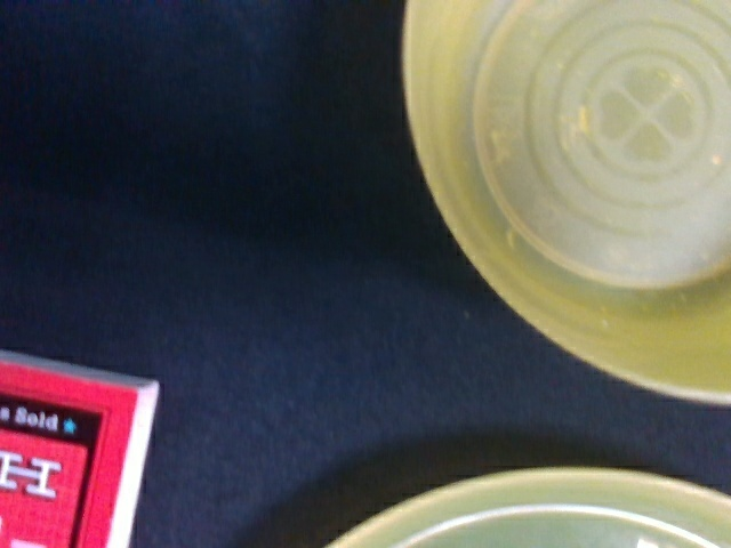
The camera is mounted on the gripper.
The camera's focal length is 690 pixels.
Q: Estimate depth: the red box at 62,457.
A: 16.4 centimetres
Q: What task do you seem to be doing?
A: The task isn't clear, but it may involve the round dishes and the red item on the dark surface.
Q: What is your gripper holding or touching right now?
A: No gripper is visible, and nothing in view appears to be held.
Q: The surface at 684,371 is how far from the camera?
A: 13.4 centimetres
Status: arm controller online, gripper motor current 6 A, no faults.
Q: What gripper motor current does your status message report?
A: 6 A
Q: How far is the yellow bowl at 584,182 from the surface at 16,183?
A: 14.0 centimetres
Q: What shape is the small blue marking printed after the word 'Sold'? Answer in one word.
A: Star
